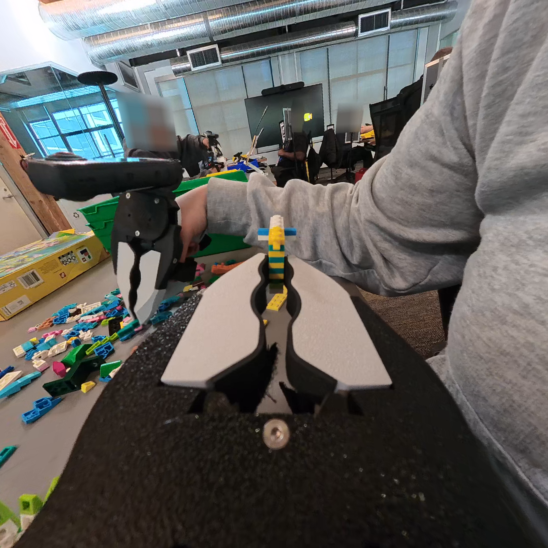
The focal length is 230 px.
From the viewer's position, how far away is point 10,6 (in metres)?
2.89

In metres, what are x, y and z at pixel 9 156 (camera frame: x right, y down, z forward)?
(-2.839, -1.264, 2.468)

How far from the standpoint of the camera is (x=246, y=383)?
0.234 feet

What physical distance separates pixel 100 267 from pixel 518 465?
2.154ft

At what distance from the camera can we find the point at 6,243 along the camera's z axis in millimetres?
3447

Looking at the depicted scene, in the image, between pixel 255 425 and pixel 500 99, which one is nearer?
pixel 255 425

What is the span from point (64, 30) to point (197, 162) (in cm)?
356.7

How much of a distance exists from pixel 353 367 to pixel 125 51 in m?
5.89

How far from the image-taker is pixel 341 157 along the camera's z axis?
156.31 inches

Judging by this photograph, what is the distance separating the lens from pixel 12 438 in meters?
0.18

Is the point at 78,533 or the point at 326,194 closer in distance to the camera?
the point at 78,533

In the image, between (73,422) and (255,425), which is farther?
(73,422)

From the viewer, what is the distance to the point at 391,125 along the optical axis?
2.12 meters

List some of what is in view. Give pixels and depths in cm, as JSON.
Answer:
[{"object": "grey table", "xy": [35, 439], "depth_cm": 17.9}, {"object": "grey sleeve", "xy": [385, 222], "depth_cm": 26.4}, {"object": "yellow box", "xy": [38, 273], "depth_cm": 41.1}]

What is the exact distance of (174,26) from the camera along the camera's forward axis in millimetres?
3629

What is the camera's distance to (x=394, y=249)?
0.28 m

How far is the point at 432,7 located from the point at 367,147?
10.702 ft

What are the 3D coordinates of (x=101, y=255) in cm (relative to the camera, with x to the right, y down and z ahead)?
(-40.8, -4.3, 54.3)
